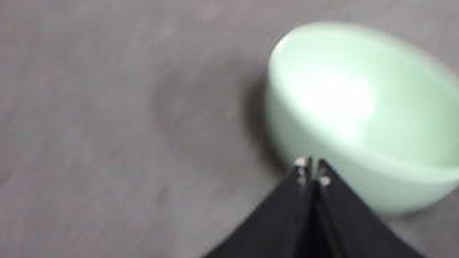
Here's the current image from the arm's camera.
what's the side-to-side gap from the fingers to the green bowl near (359, 101)
1. 3.2 centimetres right 2. 3.2 centimetres left
1
How much more forward travel do the fingers need to be level with the green bowl near (359, 101)?
1. 99.5 centimetres 2. 27.4 centimetres 3. 14.4 centimetres 4. 52.2 centimetres
2
